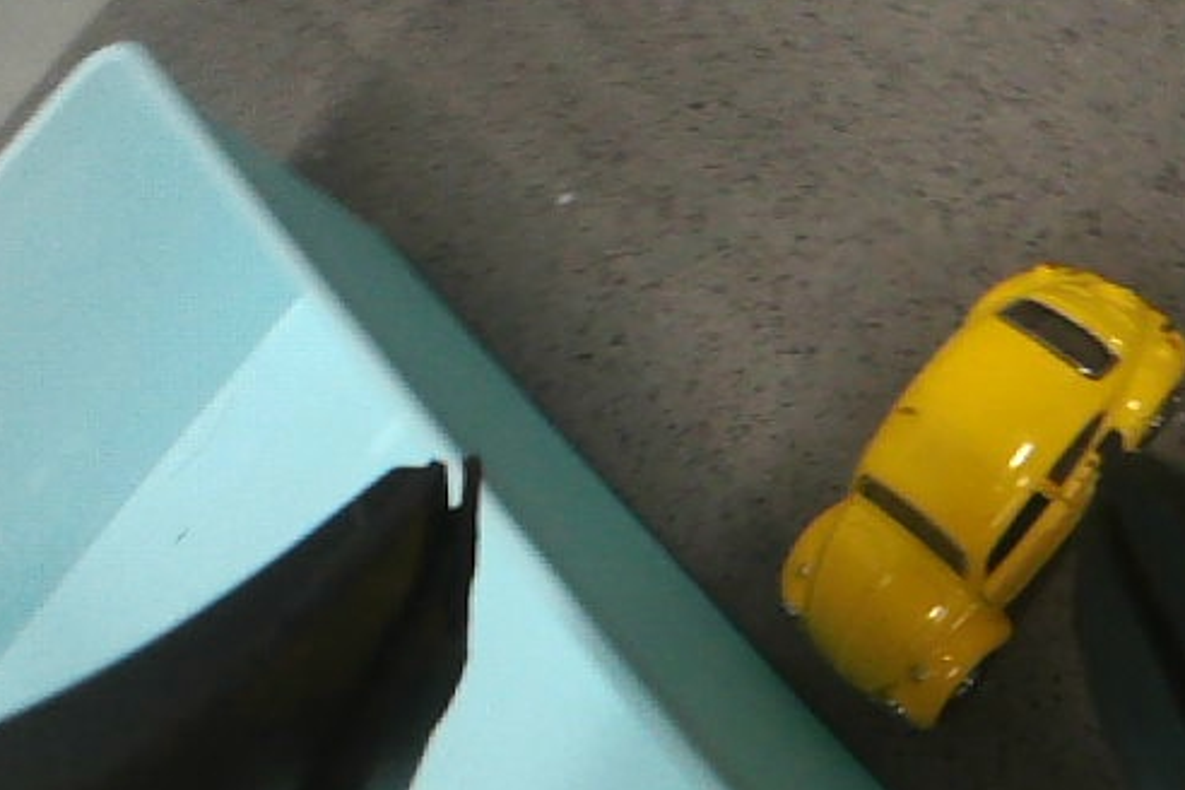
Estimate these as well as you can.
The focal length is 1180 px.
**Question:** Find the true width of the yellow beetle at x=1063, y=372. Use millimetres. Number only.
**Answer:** 44

